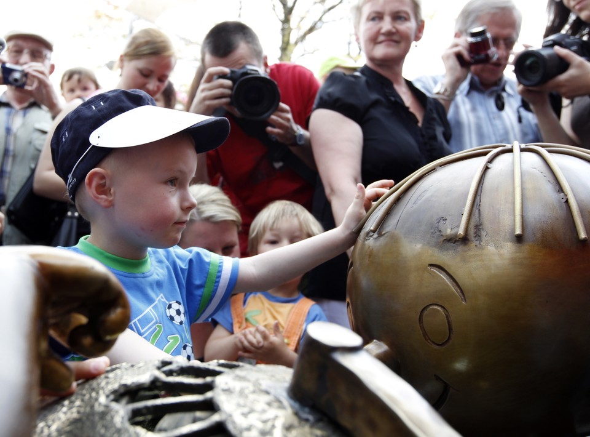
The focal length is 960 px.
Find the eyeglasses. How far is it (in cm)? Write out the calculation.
Pixel: (21, 52)
Endpoints: (6, 52), (48, 55)
Apparent span = √((48 - 6)² + (55 - 52)²) = 42 px
Real span ≈ 14.6 cm
Distance = focal length × real span / apparent span = 960 × 14.6 / 42 = 333.7 cm
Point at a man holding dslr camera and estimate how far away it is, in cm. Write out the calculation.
Pixel: (255, 123)
Endpoints: (235, 21), (244, 254)
Apparent span = √((244 - 235)² + (254 - 21)²) = 233 px
Real span ≈ 70.3 cm
Distance = focal length × real span / apparent span = 960 × 70.3 / 233 = 289.6 cm
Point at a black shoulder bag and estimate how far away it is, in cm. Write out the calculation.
Pixel: (35, 214)
Endpoints: (16, 193), (55, 234)
Apparent span = √((55 - 16)² + (234 - 193)²) = 57 px
Real span ≈ 17.1 cm
Distance = focal length × real span / apparent span = 960 × 17.1 / 57 = 288.0 cm
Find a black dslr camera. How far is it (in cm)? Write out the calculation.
Pixel: (253, 92)
Endpoints: (233, 68), (270, 114)
Apparent span = √((270 - 233)² + (114 - 68)²) = 59 px
Real span ≈ 17.1 cm
Distance = focal length × real span / apparent span = 960 × 17.1 / 59 = 278.2 cm
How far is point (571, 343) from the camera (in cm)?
176.3
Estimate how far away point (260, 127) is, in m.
2.889
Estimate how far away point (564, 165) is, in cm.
186.1
